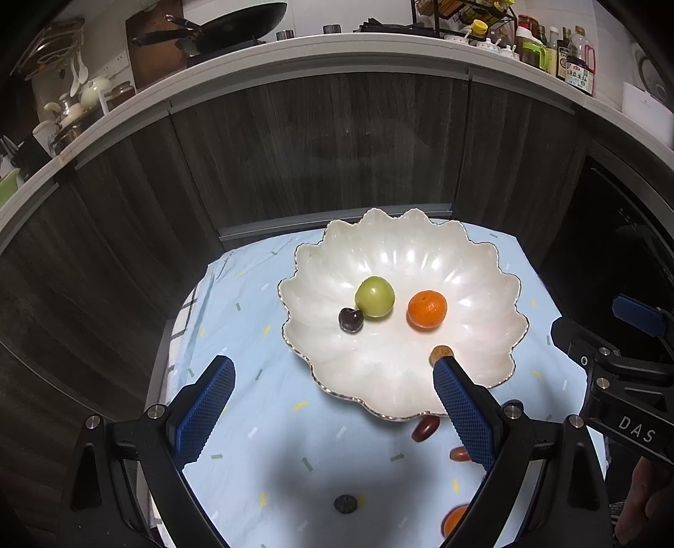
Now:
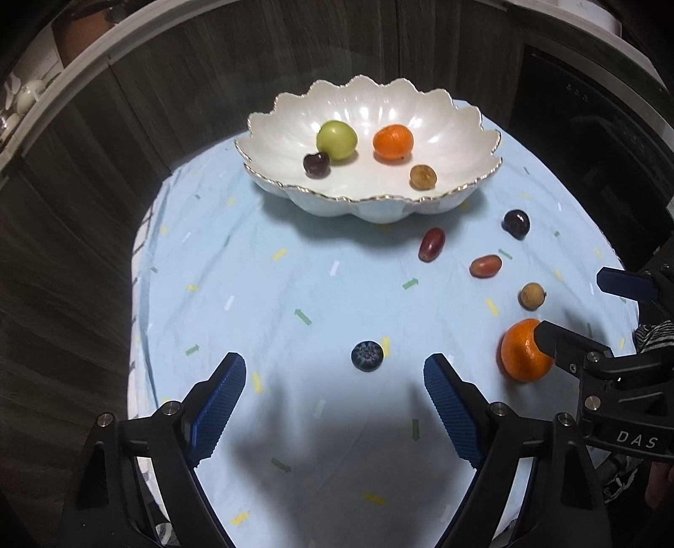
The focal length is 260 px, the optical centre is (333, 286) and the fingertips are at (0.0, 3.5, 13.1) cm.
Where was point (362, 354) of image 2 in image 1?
[342, 505]
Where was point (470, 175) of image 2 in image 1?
[484, 367]
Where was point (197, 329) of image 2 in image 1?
[223, 443]
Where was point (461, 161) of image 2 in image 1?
[484, 338]
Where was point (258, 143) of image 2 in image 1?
[301, 284]
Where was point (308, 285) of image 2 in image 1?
[317, 441]
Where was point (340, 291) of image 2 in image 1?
[341, 452]
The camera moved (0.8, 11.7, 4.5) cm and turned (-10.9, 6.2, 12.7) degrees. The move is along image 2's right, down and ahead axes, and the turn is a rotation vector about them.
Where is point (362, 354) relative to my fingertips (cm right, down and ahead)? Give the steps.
In image 1: (342, 505)
Lens distortion: too large to triangulate
Depth by eye ≈ 17.1 cm
Right of the camera ≈ 2.0 cm
Down from the camera ≈ 4.6 cm
Offset = (right, down, depth) − fingertips = (2.0, 4.6, 17.1) − (0.0, 3.5, 13.1) = (2.0, 1.1, 4.0) cm
Between the fingers? no
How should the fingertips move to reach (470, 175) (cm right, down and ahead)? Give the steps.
In image 1: (484, 367)
Lens distortion: too large to triangulate
Depth by eye ≈ 21.7 cm
Right of the camera ≈ 13.8 cm
Down from the camera ≈ -11.1 cm
Offset = (right, down, depth) − fingertips = (13.8, -11.1, 21.7) − (0.0, 3.5, 13.1) = (13.8, -14.6, 8.6) cm
Between the fingers? no
